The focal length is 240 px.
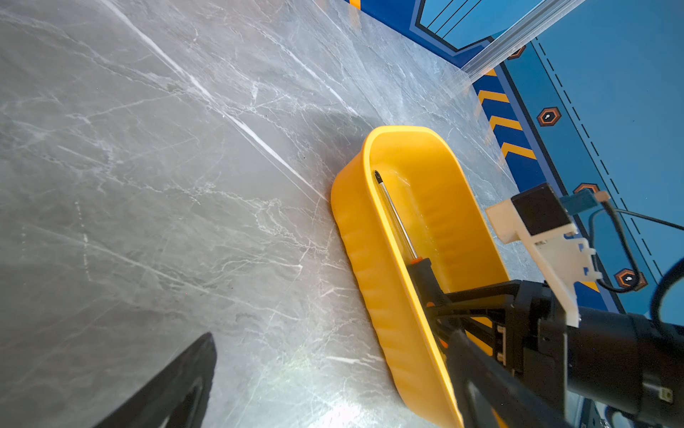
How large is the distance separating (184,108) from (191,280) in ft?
0.381

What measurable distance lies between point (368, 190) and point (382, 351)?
0.133 m

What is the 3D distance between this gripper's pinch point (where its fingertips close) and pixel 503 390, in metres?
0.055

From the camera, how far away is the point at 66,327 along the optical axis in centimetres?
11.1

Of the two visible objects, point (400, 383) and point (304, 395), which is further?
point (400, 383)

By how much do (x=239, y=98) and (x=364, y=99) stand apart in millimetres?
178

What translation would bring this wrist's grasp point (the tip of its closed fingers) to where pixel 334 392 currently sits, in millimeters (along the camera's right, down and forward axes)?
(0, 72, 79)

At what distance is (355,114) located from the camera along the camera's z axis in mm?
302

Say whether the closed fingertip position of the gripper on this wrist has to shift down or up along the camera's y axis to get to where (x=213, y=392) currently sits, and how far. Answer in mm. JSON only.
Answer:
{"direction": "down", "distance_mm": 44}

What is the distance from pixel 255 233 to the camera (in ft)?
0.581

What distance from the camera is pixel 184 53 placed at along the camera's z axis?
0.191 metres

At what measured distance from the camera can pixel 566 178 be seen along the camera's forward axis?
2.004 ft

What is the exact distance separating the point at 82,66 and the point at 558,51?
2.980ft

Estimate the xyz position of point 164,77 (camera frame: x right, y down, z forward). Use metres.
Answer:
(-0.125, -0.091, 0.175)

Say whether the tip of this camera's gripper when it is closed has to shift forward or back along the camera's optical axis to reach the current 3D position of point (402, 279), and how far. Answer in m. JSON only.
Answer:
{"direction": "forward", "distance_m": 0.071}

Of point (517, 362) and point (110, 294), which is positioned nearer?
point (110, 294)

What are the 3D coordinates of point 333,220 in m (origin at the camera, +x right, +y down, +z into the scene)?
(-0.002, 0.009, 0.222)

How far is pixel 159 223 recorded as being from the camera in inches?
5.70

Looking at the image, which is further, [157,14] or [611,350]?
[157,14]

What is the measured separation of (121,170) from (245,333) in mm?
118

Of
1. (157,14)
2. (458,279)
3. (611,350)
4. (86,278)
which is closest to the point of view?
(86,278)

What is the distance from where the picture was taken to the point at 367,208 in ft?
0.592

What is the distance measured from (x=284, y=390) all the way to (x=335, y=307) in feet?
0.206

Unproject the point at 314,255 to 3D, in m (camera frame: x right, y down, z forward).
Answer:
(-0.018, 0.035, 0.199)

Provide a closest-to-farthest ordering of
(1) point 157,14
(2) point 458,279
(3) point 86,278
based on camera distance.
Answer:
(3) point 86,278 < (1) point 157,14 < (2) point 458,279

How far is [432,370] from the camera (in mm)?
160

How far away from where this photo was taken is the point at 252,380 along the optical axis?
147mm
